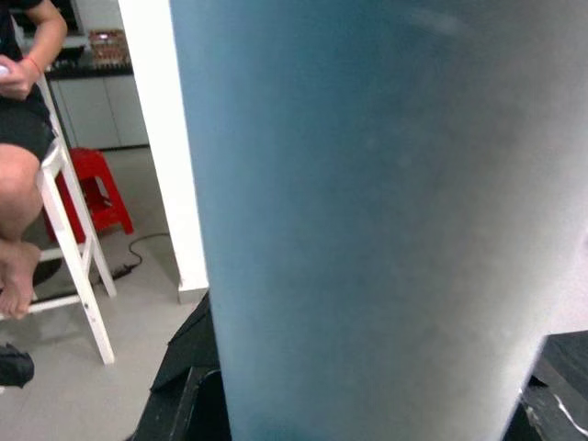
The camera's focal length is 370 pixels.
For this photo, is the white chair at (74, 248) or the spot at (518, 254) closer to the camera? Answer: spot at (518, 254)
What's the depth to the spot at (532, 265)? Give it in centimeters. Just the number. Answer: 5
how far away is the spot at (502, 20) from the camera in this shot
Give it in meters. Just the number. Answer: 0.04
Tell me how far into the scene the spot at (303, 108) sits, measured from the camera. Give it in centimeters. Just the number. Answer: 4
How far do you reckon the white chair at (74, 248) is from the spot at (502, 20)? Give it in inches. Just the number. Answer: 46
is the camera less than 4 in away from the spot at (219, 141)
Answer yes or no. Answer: yes
